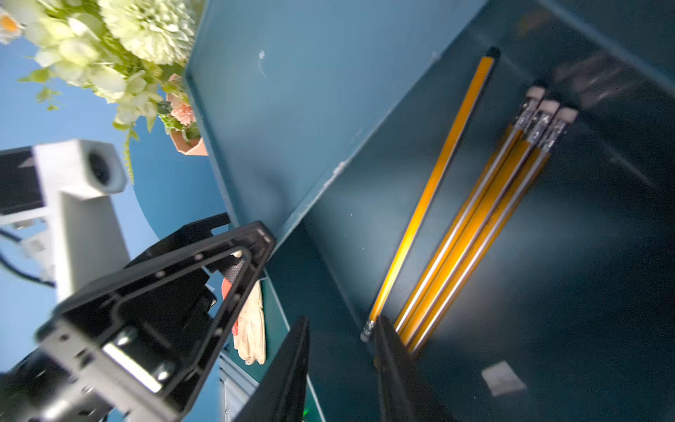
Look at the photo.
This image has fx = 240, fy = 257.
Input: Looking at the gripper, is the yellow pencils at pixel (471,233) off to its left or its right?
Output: I'm going with right.
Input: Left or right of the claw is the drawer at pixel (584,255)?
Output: Going by the photo, right.
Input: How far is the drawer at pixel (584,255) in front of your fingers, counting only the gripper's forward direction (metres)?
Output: 0.028 m along the approach axis.
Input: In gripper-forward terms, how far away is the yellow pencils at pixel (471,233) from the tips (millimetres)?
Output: 52 mm in the pointing direction.
